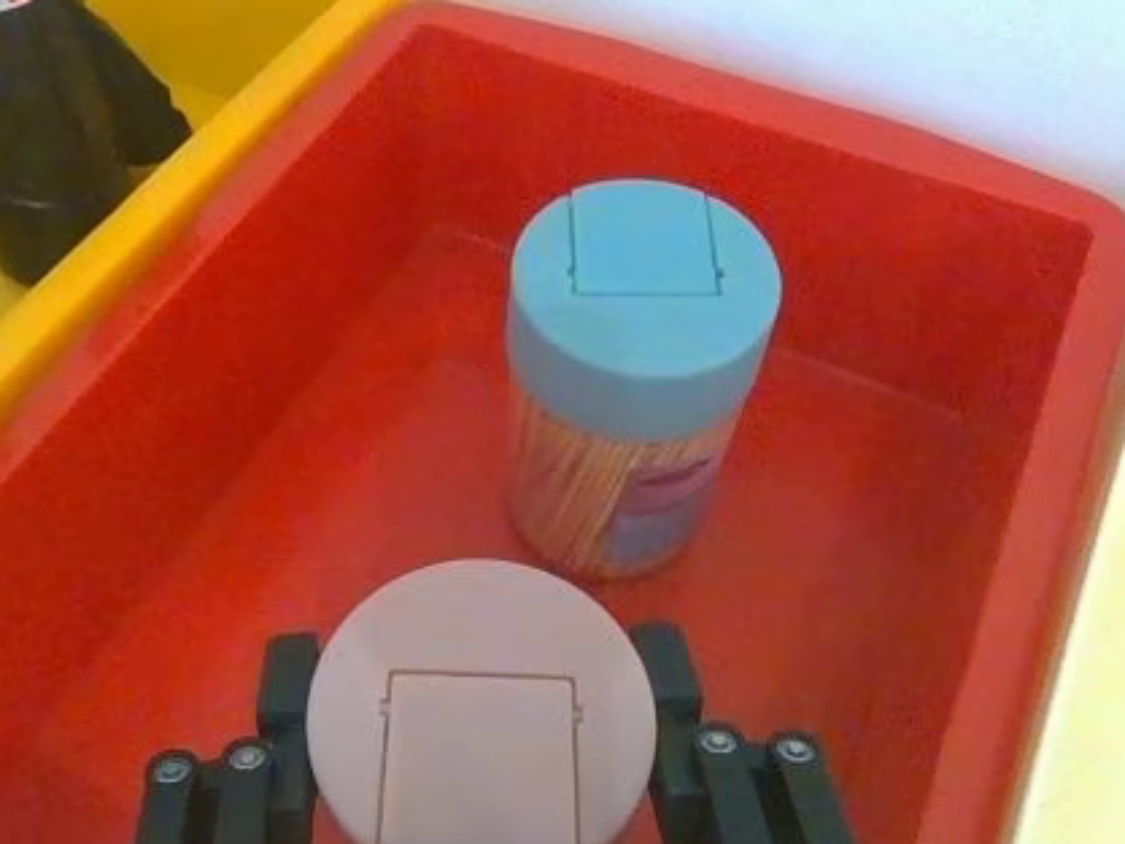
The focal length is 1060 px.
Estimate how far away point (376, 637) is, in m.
0.156
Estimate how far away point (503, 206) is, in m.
0.293
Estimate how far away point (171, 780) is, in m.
0.144
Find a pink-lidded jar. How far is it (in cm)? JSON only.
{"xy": [478, 761], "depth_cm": 14.5}
